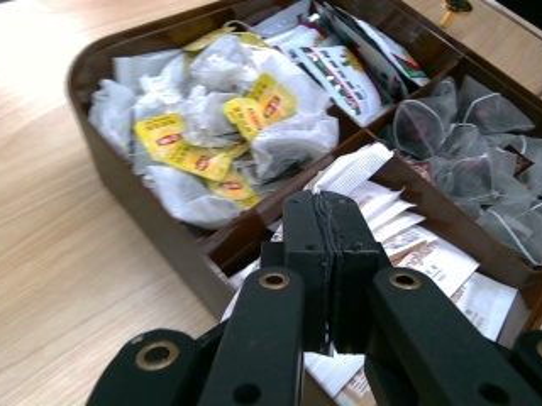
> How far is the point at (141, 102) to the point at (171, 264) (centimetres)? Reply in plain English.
9.6 cm or so.
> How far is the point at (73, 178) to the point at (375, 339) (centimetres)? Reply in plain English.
20.8 cm or so.
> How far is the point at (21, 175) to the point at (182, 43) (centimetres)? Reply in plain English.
12.5 cm or so.
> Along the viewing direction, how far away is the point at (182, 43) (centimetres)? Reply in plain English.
Close to 23.3 cm.
